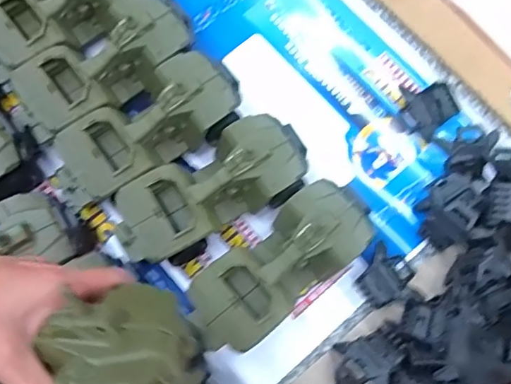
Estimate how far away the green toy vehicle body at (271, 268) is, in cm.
51.3
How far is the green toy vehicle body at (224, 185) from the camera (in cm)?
53.0
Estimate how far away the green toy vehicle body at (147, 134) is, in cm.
54.2
